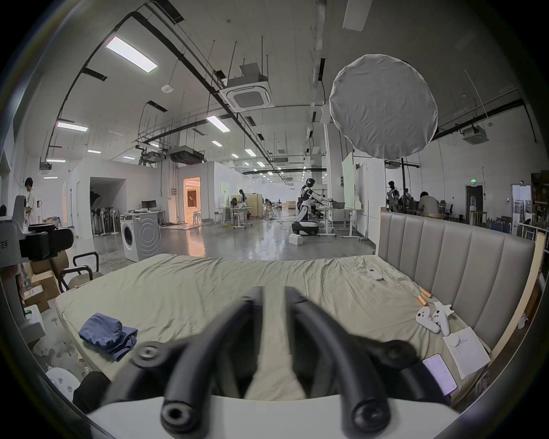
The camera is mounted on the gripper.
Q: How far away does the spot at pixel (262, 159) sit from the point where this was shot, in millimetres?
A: 7912
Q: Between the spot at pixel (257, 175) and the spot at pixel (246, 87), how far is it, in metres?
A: 5.314
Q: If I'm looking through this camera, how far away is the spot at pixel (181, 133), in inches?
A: 252.6
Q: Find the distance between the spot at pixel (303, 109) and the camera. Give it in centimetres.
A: 592.0
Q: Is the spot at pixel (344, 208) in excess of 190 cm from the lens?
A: Yes.
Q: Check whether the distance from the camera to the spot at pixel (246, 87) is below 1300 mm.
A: No.
